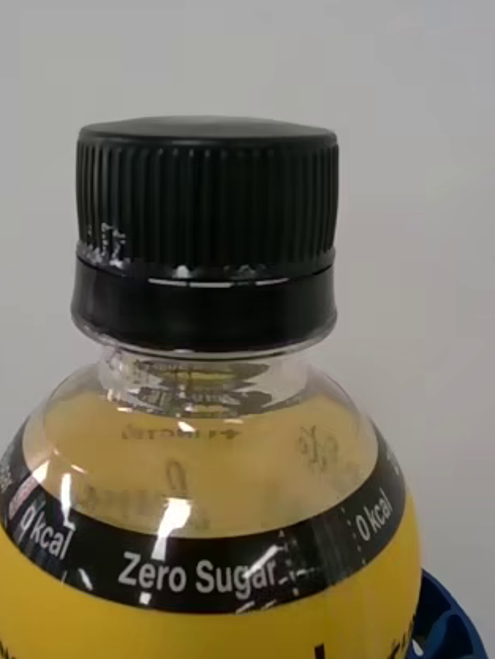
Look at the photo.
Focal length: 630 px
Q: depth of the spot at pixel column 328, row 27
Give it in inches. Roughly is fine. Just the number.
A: 10
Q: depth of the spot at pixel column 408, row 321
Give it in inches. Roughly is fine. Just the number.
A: 10
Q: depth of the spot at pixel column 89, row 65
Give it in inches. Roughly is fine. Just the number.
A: 11
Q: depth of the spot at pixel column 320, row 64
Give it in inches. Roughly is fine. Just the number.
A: 10
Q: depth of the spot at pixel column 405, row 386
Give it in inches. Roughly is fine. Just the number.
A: 11
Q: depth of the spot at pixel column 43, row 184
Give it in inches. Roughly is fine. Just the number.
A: 12
